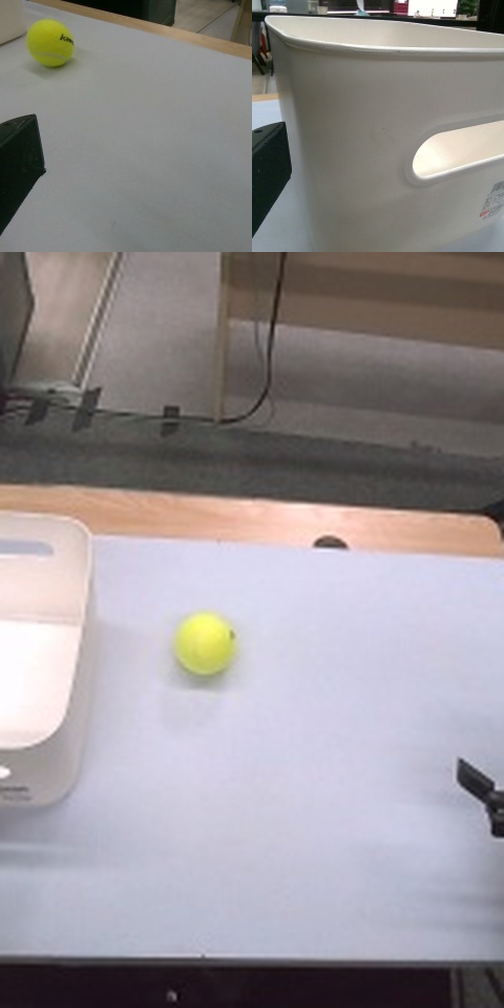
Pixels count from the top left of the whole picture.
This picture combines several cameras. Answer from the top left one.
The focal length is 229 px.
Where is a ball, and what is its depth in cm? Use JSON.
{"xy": [50, 42], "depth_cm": 31.4}
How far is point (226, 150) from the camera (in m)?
0.232
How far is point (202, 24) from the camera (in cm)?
214.1
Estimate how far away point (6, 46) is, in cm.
40.5
